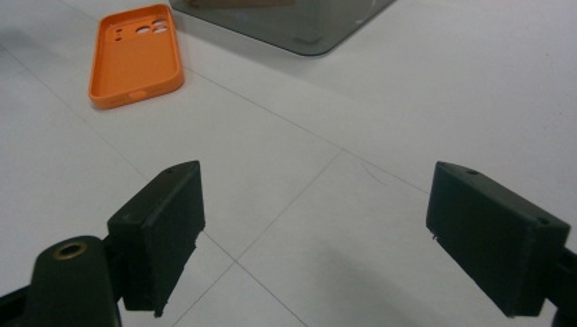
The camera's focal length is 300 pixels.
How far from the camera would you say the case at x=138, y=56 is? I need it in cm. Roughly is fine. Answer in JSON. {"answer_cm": 28}
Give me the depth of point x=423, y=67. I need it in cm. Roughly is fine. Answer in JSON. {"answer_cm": 23}
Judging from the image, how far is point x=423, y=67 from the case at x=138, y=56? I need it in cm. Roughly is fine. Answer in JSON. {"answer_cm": 26}
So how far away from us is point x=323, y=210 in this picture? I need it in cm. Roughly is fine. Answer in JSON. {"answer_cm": 16}
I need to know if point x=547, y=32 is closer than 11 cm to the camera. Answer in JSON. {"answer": false}
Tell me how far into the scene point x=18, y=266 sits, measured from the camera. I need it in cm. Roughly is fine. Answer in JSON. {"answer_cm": 16}
